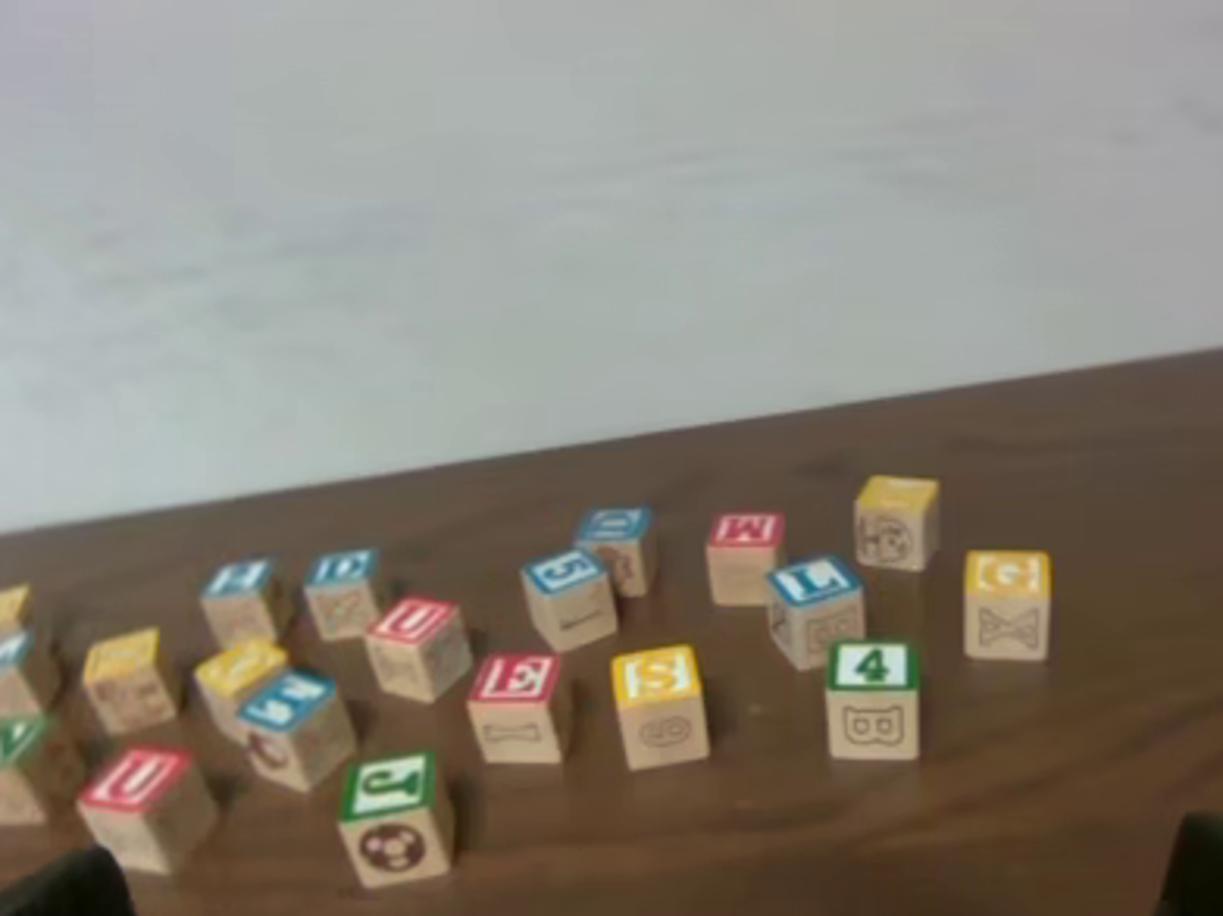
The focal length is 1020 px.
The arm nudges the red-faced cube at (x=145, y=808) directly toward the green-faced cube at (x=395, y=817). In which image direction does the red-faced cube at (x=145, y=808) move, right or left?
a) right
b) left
a) right
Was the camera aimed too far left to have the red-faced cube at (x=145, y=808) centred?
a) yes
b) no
b) no
